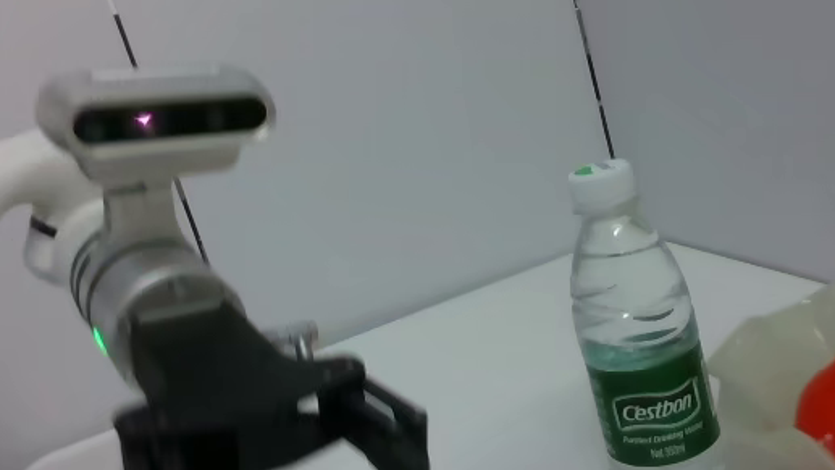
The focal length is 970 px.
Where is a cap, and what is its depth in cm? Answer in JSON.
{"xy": [601, 184], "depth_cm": 46.9}
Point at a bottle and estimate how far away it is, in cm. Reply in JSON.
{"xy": [637, 330], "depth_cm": 47.8}
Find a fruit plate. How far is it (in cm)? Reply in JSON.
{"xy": [766, 362], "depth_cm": 54.6}
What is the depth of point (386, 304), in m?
0.94
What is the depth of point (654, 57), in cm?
85.9
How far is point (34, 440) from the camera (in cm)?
85.0
